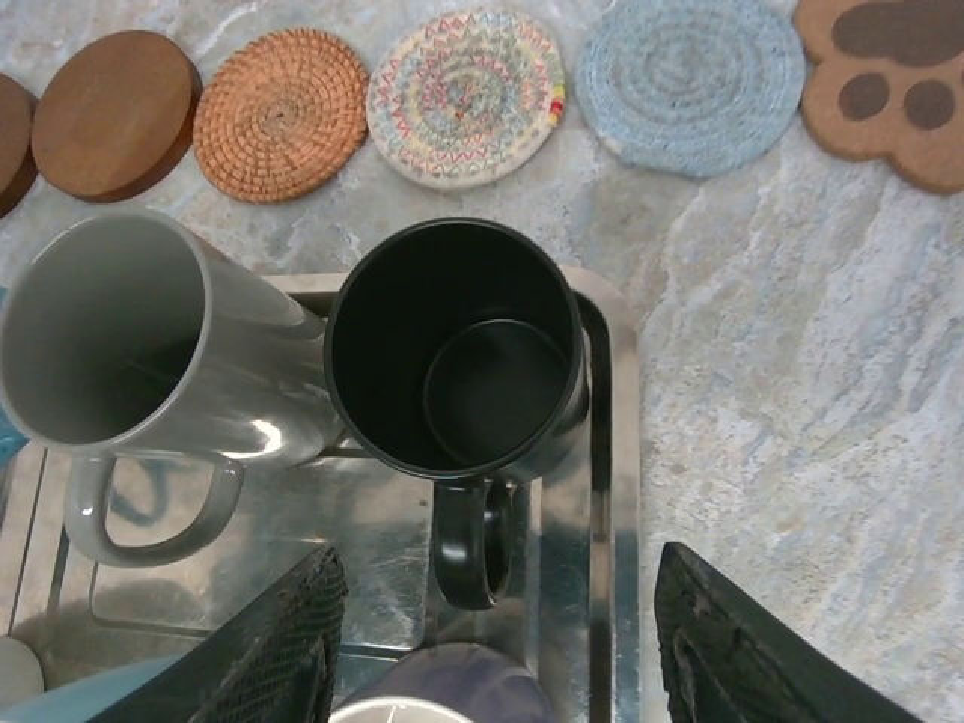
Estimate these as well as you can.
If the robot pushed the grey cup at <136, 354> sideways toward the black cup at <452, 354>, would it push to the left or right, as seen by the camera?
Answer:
right
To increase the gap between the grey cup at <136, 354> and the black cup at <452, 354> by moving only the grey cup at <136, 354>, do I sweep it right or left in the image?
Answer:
left
